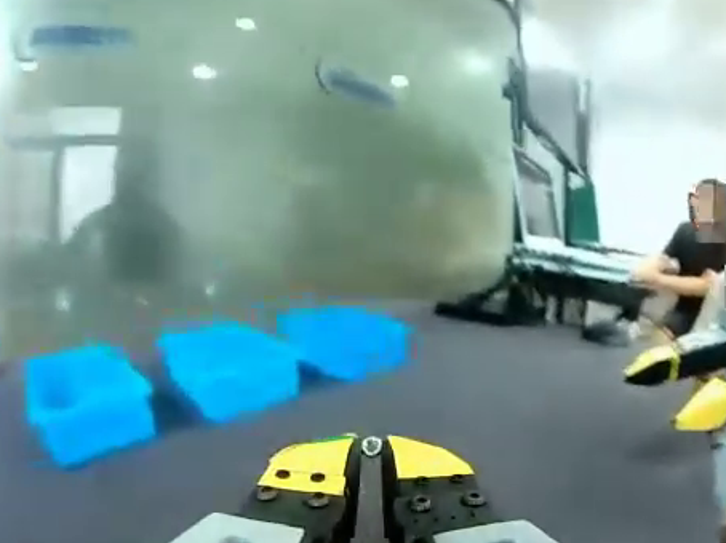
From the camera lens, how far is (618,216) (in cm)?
191.8

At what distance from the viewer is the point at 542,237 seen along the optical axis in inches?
30.63

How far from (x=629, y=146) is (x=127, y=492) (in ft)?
9.394

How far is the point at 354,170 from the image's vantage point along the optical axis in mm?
743

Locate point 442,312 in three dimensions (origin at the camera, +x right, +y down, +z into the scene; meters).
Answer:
(0.173, 0.088, 0.724)

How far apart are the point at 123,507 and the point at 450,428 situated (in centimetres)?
28.3

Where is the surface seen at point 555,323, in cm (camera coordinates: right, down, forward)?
(41.3, 10.6, 63.9)

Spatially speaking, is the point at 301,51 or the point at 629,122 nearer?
the point at 301,51

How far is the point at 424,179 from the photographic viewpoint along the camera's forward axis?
35.98 inches

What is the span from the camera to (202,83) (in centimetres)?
48.4

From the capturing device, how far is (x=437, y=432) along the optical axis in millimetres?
278

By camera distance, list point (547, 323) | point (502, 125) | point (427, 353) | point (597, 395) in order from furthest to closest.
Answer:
point (502, 125), point (547, 323), point (427, 353), point (597, 395)

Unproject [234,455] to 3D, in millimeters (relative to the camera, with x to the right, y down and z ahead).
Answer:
(-107, 147, 232)

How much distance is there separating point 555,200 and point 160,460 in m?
1.149

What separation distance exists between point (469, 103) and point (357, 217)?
668mm

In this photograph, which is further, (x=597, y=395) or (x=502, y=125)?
(x=502, y=125)

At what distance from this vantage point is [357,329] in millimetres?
488

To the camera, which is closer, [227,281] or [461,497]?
[461,497]

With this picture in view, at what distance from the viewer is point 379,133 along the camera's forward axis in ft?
2.572

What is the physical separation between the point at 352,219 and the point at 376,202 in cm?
8.6

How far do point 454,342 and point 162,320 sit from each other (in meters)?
0.492

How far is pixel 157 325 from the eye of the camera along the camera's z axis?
48.6cm

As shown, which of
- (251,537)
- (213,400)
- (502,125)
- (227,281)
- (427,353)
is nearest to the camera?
(251,537)
